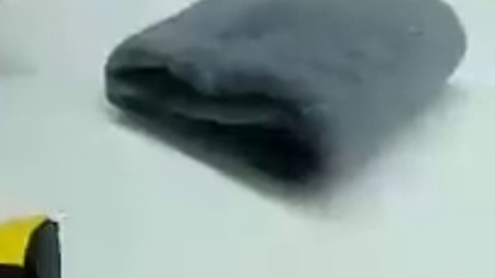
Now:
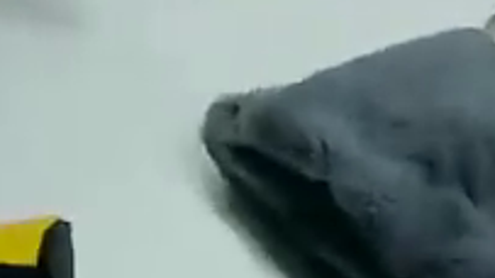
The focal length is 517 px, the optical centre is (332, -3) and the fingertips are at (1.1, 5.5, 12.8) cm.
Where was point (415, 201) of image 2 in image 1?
[217, 52]
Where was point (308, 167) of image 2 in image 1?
[154, 62]
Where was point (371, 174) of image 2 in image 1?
[191, 50]
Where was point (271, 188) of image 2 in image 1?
[139, 88]
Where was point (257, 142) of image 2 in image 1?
[124, 63]
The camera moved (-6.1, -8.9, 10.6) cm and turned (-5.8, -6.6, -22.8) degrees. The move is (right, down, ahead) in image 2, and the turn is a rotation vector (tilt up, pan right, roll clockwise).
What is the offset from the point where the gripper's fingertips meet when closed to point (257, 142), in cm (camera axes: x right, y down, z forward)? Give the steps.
In image 1: (124, 63)
Lens distortion: significant, but it mostly cancels in the depth
Corrected for the turn = (124, 63) rotated by (5.8, 6.6, 22.8) degrees = (190, -61)
Parallax in y = -61 - 142 = -203 px
Pixels from centre = -61 - (-3) = -58 px
Depth = (focal length * move down - pixels from centre * move ahead) / parallax = (517 * (-8.9) - (-58) * 10.6) / (-203) = (-4601.3 - (-614.8)) / (-203) = -3986.5 / (-203) = 19.6 cm
Right of the camera: about -3.0 cm
Down from the camera: about 5.7 cm
From the fingertips = (right, down, depth) - fingertips = (-3.0, 5.7, 19.6) - (1.1, 5.5, 12.8) = (-4.1, 0.2, 6.8) cm
Between the fingers? no
